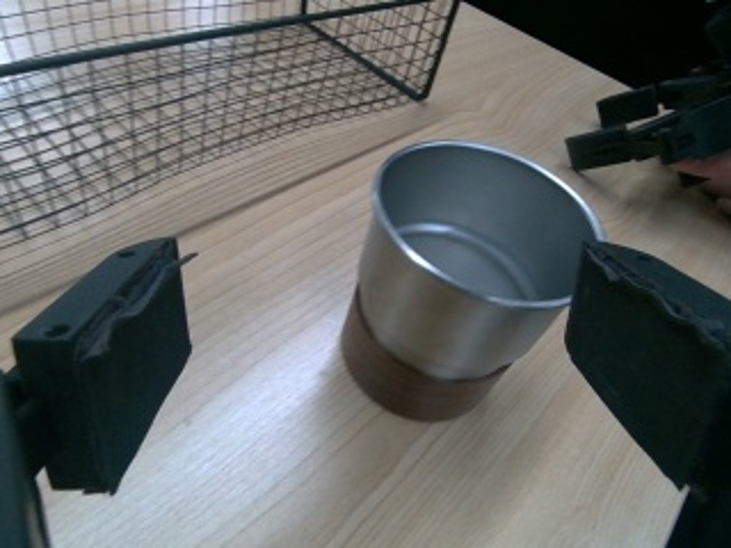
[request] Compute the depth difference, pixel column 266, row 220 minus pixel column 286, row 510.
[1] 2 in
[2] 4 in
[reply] 2
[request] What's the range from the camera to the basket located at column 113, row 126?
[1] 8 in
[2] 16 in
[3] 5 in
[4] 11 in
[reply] 4
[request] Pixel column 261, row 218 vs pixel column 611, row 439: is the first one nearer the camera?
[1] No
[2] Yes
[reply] 1
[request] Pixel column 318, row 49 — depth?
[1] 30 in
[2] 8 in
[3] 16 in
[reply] 3
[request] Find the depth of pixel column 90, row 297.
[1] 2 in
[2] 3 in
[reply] 2
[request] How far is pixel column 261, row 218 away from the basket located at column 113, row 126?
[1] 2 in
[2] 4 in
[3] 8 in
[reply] 2
